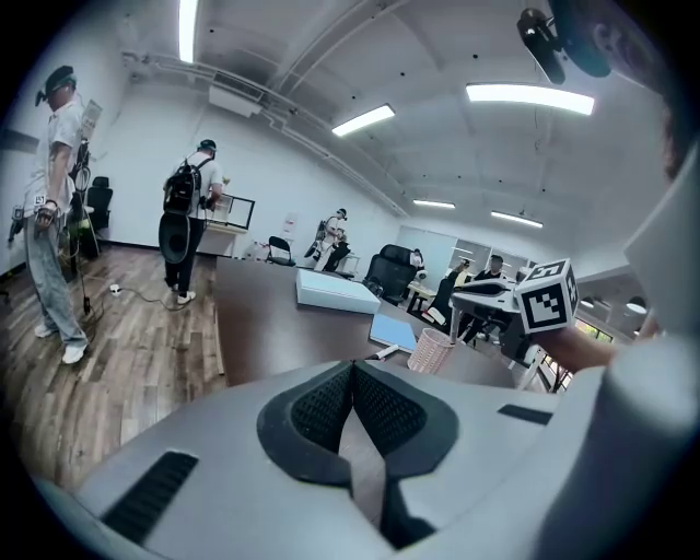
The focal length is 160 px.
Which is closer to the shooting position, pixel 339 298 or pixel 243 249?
pixel 339 298

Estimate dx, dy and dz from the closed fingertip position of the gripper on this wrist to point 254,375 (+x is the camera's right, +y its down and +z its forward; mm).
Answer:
(-164, 101, 111)

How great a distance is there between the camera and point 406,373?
8.8cm

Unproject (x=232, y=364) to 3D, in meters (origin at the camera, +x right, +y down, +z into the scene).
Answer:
(-0.196, 0.141, 0.221)

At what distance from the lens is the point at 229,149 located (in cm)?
216.8

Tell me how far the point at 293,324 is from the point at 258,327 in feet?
0.304

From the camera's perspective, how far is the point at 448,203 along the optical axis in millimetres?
3829

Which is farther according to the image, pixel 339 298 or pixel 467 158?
pixel 467 158

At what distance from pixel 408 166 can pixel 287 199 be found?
10.837 feet

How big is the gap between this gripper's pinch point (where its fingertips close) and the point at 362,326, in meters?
0.435

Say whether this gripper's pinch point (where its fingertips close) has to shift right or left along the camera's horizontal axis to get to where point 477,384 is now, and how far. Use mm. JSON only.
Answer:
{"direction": "right", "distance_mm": 351}

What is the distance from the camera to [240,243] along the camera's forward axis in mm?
2963

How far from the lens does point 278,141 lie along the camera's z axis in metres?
2.653

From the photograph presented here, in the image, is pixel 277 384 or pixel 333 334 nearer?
pixel 277 384

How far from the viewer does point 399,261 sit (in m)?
1.637

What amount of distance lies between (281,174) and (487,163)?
4458 mm

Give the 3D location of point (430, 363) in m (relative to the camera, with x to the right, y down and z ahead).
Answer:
(0.186, 0.198, 0.343)

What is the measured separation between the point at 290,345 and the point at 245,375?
122 mm

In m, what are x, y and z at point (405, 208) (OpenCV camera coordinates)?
(1.889, -2.508, 5.389)

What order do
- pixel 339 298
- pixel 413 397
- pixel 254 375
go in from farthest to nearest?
1. pixel 339 298
2. pixel 254 375
3. pixel 413 397

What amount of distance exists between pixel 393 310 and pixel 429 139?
12.703 feet

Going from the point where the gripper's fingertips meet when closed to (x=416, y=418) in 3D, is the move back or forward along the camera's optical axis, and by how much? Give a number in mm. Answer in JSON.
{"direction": "back", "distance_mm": 54}

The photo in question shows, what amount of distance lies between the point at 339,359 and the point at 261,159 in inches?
151.74

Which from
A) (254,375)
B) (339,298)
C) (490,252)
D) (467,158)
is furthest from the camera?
(490,252)

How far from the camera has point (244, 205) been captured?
2172 mm

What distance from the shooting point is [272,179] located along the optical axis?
2.915 meters

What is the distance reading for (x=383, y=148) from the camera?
3427 mm
